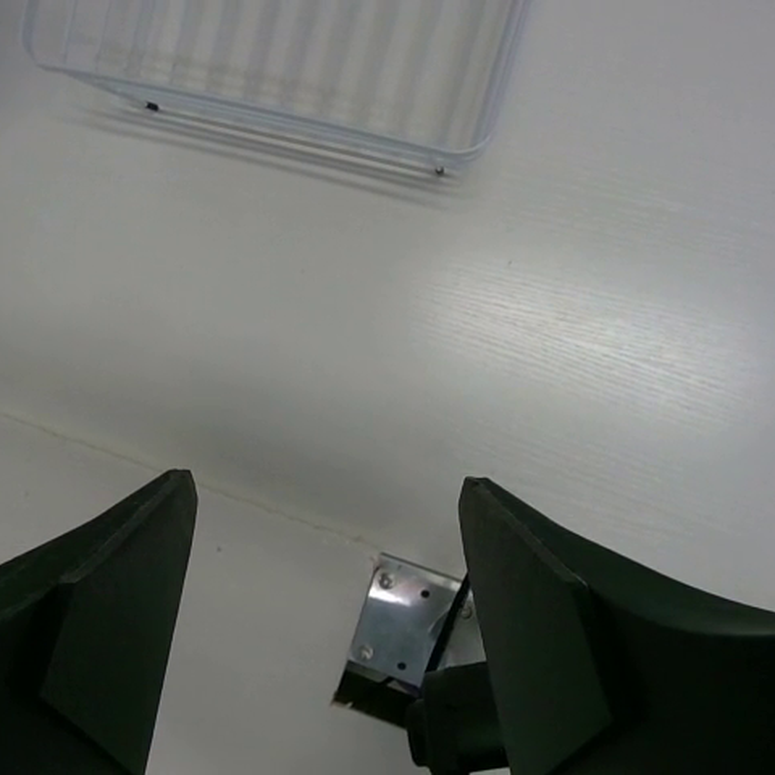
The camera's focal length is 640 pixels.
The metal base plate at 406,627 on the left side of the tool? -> Nope.
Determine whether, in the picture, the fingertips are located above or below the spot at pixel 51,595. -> The fingertips appear above the spot at pixel 51,595 in the picture.
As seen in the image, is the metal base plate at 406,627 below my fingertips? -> Yep.
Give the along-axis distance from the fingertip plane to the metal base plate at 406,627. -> I'd say 9.2 cm.
